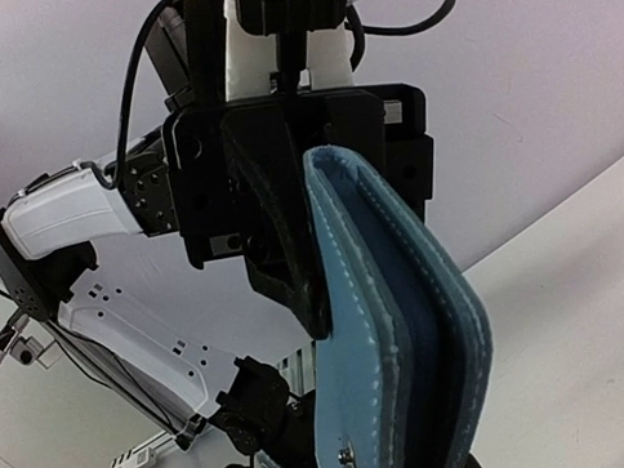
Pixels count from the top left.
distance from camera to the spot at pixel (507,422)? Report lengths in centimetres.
around 37.4 cm

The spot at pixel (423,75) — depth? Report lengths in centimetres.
around 52.1 cm

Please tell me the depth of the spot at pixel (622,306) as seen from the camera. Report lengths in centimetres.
around 37.5 cm

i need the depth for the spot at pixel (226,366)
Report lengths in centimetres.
around 45.1 cm

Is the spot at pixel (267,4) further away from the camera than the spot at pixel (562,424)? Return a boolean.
false

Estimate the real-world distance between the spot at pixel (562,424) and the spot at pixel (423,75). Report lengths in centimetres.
around 42.7 cm

